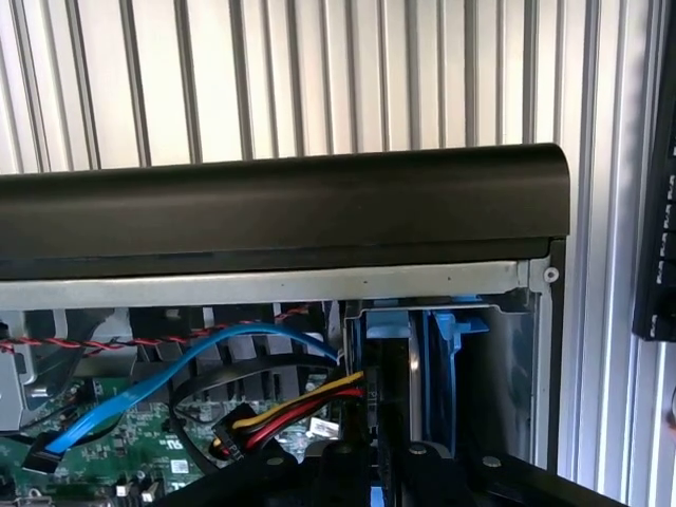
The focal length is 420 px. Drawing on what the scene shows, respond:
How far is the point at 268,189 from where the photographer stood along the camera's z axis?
139 millimetres

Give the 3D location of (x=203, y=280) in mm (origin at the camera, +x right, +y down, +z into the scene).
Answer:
(-46, 8, 144)

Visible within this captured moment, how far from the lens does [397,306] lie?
157mm

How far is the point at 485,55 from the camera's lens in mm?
284

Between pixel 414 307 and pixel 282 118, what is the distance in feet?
0.651

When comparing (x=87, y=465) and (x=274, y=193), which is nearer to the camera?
(x=274, y=193)

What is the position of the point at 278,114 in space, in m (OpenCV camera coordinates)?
(-0.042, -0.104, 0.299)

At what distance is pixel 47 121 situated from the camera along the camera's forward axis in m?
0.310

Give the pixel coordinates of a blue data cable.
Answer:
(160,382)

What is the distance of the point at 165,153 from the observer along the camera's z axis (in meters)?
0.309

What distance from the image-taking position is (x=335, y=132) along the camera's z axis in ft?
0.980

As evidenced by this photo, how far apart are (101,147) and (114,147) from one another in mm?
10

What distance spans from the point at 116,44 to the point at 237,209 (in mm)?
244

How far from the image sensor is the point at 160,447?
1.061 feet

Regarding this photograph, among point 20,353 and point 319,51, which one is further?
point 319,51

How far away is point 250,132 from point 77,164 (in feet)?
0.451

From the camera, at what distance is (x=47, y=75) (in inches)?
11.97

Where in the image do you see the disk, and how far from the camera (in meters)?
(388, 387), 0.164 meters
